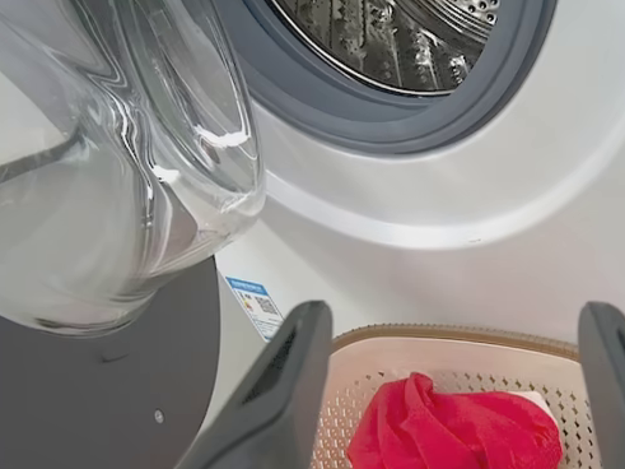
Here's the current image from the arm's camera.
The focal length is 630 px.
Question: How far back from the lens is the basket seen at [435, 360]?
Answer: 0.563m

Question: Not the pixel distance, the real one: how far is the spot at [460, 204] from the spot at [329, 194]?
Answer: 0.137m

